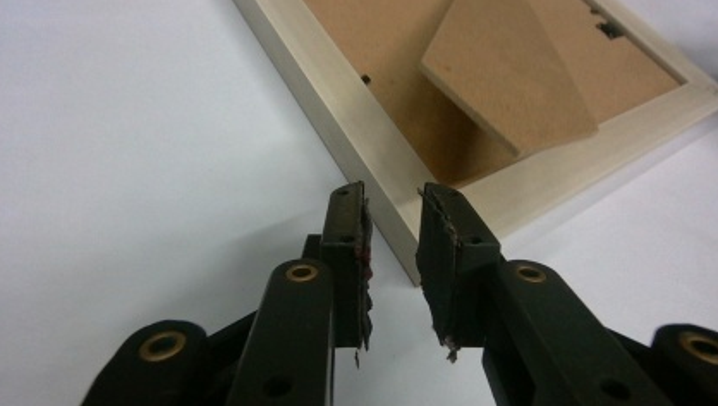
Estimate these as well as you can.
How far does the camera sit from the point at (95,26), in centimeters?
16.7 centimeters
how far away is the point at (33,67) from the camera in this shot
Measure in centimeters.
14.9 centimeters
More than 6 centimeters between the camera and the point at (64,269)?
yes
Tell me which of the point at (505,310) and the point at (231,33) is more distant from the lens.
the point at (231,33)
If I'm looking through this camera, how far away is the point at (344,71), in centimeters?
16.3 centimeters
Could you work out the distance between the point at (231,33) and the point at (457,282), in centimeters?
16.9 centimeters
